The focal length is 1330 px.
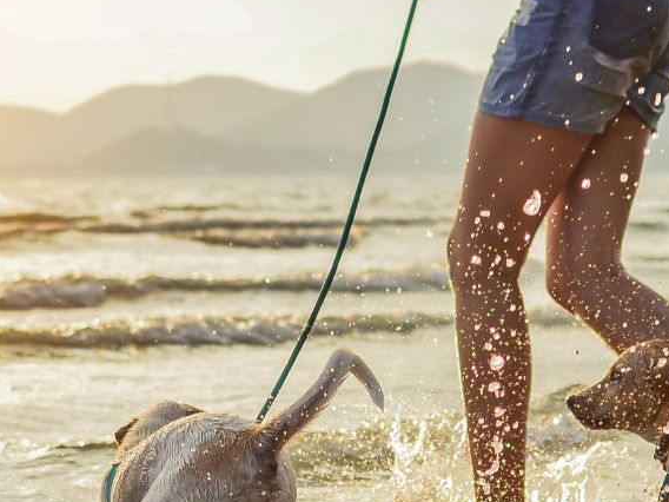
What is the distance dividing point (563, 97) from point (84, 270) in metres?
11.2

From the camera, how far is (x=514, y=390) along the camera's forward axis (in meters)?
3.69

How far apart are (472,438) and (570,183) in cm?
75

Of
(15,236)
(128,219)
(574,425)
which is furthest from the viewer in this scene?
(128,219)

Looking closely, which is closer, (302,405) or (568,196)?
(302,405)

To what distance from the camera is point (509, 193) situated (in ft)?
11.6

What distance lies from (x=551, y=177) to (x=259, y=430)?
1138 millimetres

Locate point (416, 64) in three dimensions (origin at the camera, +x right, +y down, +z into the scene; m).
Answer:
(0.26, -0.60, 4.36)

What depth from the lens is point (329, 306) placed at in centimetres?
1165

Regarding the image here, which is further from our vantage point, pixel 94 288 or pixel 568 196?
pixel 94 288

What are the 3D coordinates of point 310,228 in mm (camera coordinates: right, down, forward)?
(-388, -352, 20596)

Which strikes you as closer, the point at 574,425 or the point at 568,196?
the point at 568,196

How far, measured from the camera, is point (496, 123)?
353 centimetres

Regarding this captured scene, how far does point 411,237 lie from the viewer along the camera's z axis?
19825 mm

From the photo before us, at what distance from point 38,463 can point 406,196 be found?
2902cm

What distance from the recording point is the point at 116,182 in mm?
57636

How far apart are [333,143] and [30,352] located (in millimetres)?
66787

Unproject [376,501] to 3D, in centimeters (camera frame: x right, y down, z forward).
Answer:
(13, 84, 456)

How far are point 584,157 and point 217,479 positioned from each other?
4.62 ft

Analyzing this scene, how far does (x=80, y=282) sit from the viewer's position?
1196cm

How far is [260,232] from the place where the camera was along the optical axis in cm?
1964

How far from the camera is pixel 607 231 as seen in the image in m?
3.54

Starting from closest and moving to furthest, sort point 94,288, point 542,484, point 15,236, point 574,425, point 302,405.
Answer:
point 302,405, point 542,484, point 574,425, point 94,288, point 15,236
